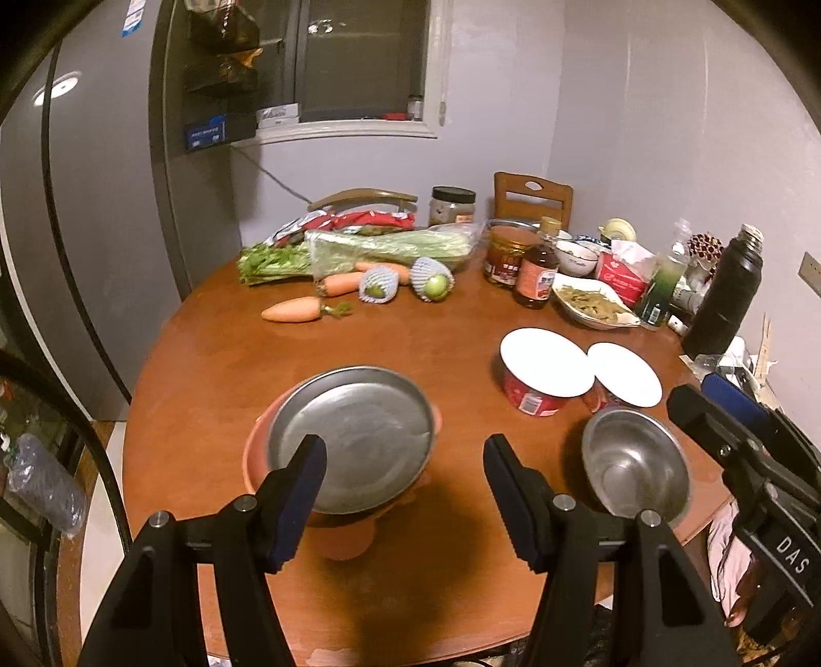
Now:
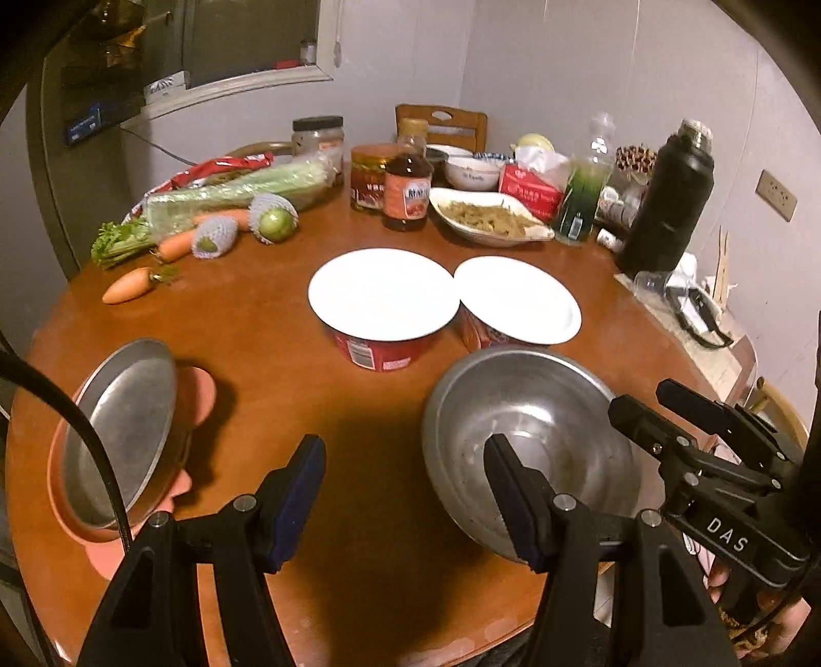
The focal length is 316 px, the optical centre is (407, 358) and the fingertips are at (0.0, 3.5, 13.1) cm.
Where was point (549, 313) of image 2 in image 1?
[642, 386]
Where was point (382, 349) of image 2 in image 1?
[549, 401]
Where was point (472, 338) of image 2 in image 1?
[594, 400]
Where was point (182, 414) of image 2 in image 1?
[431, 430]
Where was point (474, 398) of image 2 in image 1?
[600, 439]
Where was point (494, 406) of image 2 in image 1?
[608, 446]
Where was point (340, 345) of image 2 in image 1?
[512, 394]
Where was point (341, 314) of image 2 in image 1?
[528, 374]
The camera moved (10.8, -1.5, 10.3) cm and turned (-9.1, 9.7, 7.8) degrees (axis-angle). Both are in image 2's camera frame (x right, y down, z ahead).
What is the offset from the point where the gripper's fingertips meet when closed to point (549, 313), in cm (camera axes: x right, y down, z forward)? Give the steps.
Match in image 1: (642, 386)
Lens distortion: too large to triangulate
Estimated depth ≈ 24.2 cm
Right of the camera ≈ 11.8 cm
Down from the camera ≈ -3.8 cm
From the fingertips = (right, down, depth) − fingertips = (11.8, -3.8, 24.2) − (0.0, 3.5, 13.1) = (11.8, -7.3, 11.1) cm
If I closed now, would that point be between the fingertips? no
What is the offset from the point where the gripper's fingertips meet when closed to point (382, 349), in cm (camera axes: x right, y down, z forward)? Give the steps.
Match in image 1: (549, 401)
Lens distortion: too large to triangulate
Estimated depth ≈ 21.4 cm
Right of the camera = (x − centre x) × depth ÷ focal length = (382 − 407) × 21.4 ÷ 316 = -1.7 cm
Down from the camera = (y − centre y) × depth ÷ focal length = (349 − 358) × 21.4 ÷ 316 = -0.6 cm
From the fingertips = (right, down, depth) − fingertips = (-1.7, -0.6, 21.4) − (0.0, 3.5, 13.1) = (-1.7, -4.1, 8.3) cm
If I closed now, would that point be between the fingertips? no
